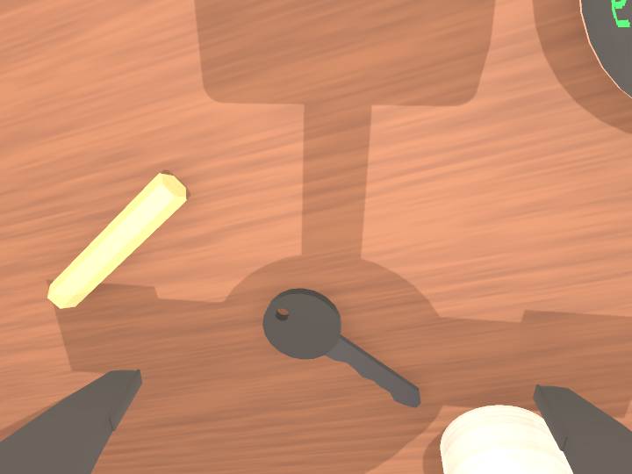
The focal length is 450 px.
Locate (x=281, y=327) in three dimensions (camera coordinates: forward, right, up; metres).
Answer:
(0.125, -0.010, -0.025)

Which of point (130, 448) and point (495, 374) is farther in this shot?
point (130, 448)

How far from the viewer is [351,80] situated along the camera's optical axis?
0.326ft

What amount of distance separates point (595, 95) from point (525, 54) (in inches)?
0.68

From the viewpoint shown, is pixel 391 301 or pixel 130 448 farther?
pixel 130 448

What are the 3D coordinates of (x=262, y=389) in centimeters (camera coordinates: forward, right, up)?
(13.9, -1.7, -4.7)

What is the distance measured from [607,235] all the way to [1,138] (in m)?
0.152

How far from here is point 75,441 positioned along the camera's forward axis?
0.087 m

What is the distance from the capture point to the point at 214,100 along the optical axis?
10.5 cm

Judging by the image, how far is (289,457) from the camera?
0.150 metres

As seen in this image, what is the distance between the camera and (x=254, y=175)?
0.365ft

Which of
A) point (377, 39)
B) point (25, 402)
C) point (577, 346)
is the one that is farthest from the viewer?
point (25, 402)

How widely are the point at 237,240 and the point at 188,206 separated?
15 mm

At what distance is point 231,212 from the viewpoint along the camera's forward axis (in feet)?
0.381

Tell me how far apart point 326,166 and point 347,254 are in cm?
2.4

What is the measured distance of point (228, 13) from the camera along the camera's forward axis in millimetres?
97

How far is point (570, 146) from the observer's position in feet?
0.326
